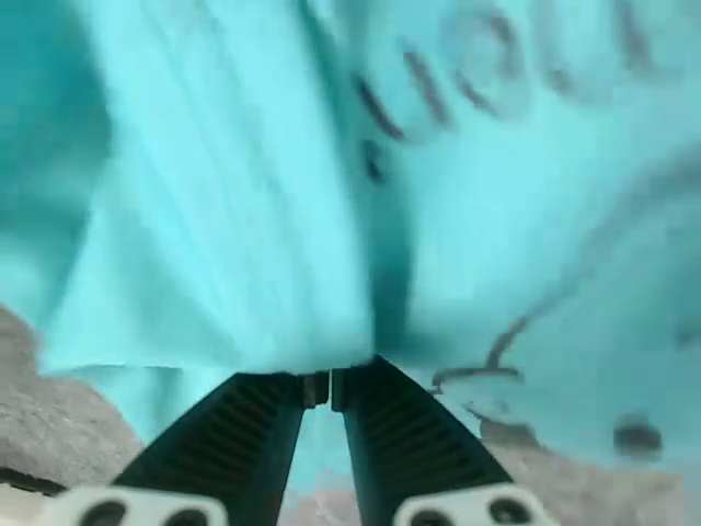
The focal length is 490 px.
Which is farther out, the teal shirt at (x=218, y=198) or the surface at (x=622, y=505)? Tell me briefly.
The surface at (x=622, y=505).
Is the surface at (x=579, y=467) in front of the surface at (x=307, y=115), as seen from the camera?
No
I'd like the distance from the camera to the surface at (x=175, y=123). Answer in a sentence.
Its depth is about 3.9 inches.
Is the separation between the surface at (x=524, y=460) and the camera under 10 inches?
Yes
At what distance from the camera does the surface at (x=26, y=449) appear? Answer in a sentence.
It's about 8.2 inches away.
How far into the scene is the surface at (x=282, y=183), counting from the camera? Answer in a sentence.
It's about 4.1 inches away.
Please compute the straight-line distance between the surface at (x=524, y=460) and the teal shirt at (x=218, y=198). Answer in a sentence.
I'd say 4.8 inches.
